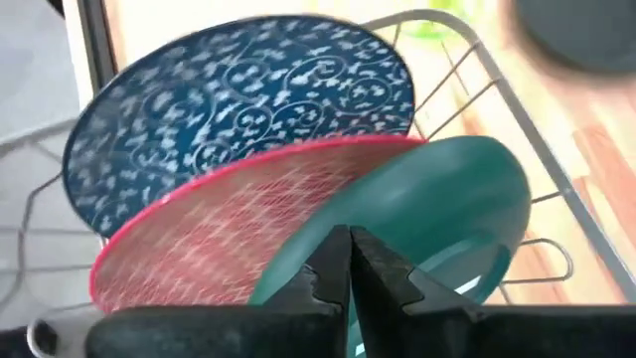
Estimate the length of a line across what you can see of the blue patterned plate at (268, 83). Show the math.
Real span ≈ 16.6 cm
Edges: (63, 165), (394, 51)
Apparent span = √((394 − 63)² + (165 − 51)²) = 350 px
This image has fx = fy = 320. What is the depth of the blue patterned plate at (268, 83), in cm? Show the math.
Depth = focal length × real span ÷ apparent span = 320 × 16.6 ÷ 350 = 15.2 cm
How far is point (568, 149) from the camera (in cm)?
34.3
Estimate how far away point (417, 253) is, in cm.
12.4
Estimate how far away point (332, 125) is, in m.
0.198
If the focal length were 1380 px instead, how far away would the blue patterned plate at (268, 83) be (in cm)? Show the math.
Depth = focal length × real span ÷ apparent span = 1380 × 16.6 ÷ 350 = 65.5 cm
